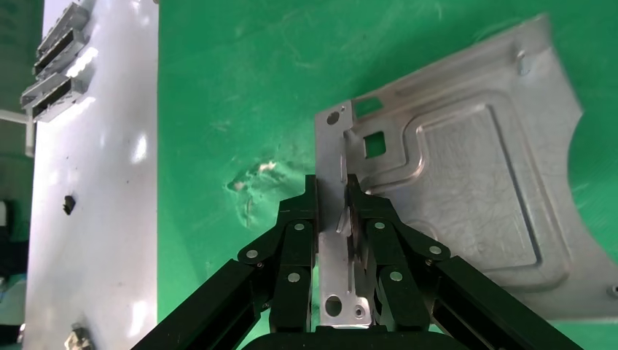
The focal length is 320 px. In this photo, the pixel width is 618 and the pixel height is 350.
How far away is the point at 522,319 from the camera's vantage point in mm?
80

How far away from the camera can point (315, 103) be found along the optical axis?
19.1cm

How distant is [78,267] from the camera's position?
0.467 metres

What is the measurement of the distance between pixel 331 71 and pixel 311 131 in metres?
0.037

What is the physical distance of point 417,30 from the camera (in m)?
0.164

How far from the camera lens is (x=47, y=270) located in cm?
52.0

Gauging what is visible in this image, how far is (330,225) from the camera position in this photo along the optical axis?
14.8cm

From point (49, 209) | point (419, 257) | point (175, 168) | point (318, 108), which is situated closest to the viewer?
point (419, 257)

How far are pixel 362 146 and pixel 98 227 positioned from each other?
0.438 m

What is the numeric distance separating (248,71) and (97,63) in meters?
0.412

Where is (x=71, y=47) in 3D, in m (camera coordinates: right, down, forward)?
(-0.384, -0.213, 0.506)

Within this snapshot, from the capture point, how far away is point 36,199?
1.814 ft

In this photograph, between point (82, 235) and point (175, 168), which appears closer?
point (175, 168)

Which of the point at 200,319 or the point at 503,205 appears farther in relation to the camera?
the point at 503,205

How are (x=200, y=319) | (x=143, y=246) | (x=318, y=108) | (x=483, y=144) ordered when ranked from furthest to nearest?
(x=143, y=246), (x=318, y=108), (x=483, y=144), (x=200, y=319)

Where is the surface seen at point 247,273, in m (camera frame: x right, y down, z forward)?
(-0.020, 0.030, 0.099)

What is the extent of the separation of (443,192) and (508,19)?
8.4 cm

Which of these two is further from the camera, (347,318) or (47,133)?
(47,133)

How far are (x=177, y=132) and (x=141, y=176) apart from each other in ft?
0.647

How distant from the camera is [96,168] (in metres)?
0.462

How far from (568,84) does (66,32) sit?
2.147 ft

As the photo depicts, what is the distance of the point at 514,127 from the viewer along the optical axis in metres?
0.133

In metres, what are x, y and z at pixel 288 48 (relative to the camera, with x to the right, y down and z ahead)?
(-0.014, -0.084, 0.203)
